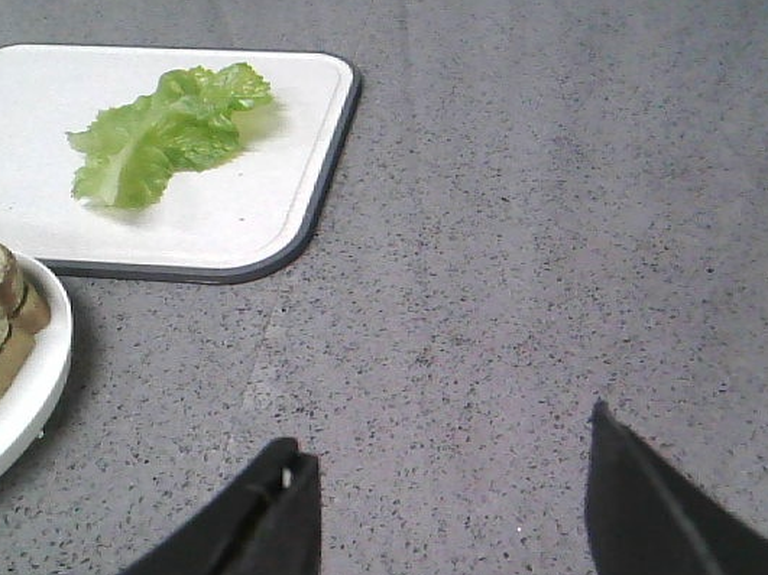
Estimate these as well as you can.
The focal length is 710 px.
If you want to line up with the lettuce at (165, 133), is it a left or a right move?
Left
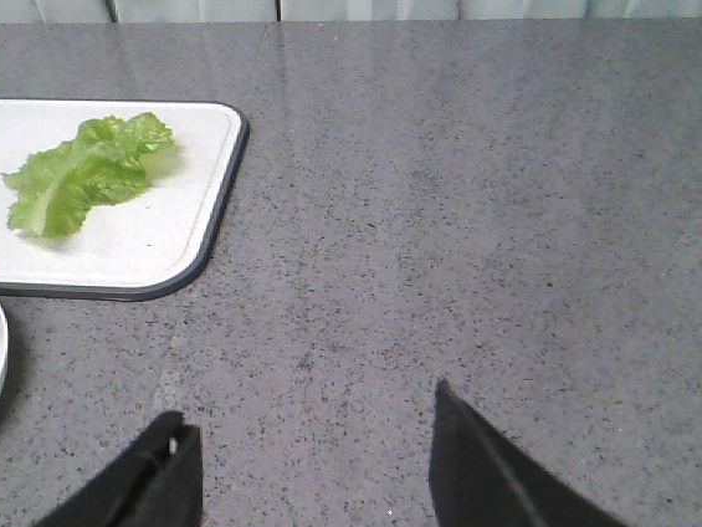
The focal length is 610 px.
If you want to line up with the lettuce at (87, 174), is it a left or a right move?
Left
